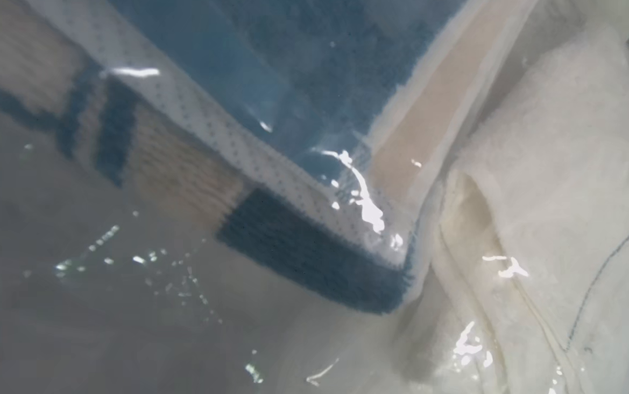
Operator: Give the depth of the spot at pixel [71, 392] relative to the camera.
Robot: around 0.100 m
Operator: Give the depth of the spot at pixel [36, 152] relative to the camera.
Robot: around 0.095 m
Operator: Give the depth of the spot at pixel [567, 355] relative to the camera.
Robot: around 0.144 m
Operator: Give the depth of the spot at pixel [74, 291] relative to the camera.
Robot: around 0.101 m
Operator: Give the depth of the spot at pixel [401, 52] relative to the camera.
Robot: around 0.100 m
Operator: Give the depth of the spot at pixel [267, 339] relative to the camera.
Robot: around 0.119 m
